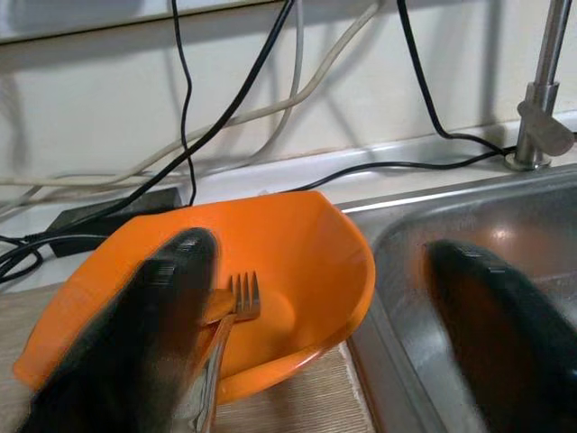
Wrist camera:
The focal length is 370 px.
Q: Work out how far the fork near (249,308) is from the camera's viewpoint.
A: about 10.1 inches
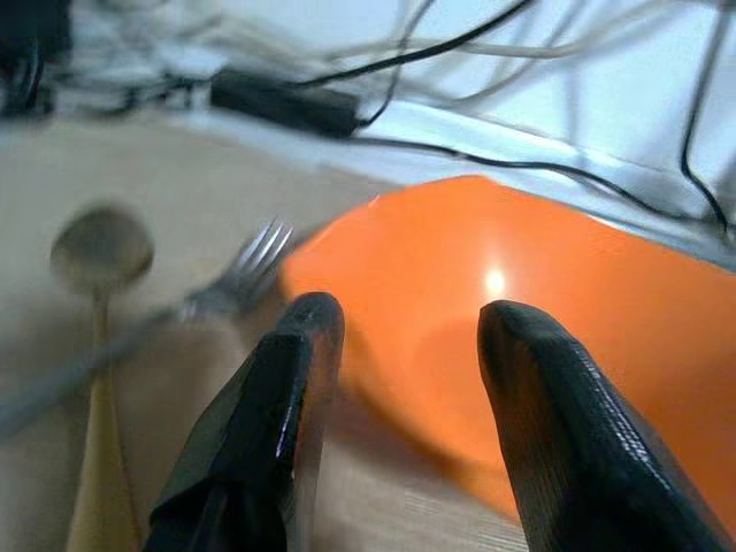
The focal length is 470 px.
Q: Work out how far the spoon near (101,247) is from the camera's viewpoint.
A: about 8.6 inches
